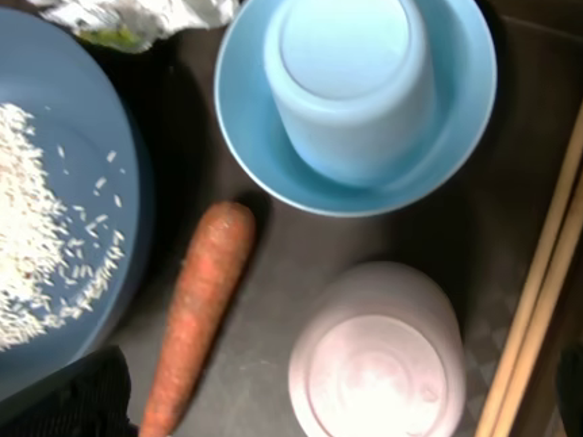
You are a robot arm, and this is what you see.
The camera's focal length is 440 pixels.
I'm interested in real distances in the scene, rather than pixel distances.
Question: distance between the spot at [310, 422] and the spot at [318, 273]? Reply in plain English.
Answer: The distance of the spot at [310, 422] from the spot at [318, 273] is about 9.8 cm.

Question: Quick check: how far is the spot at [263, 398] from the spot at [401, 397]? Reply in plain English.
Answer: Between the spot at [263, 398] and the spot at [401, 397], the distance is 11.3 cm.

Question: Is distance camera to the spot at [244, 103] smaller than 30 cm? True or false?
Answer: True

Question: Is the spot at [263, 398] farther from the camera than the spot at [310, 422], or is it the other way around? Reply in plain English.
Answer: Between the spot at [263, 398] and the spot at [310, 422], the more distant from the lens is the spot at [263, 398].

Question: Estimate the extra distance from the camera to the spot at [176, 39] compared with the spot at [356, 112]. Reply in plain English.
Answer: The spot at [176, 39] is farther from the camera than the spot at [356, 112] by 11.3 cm.

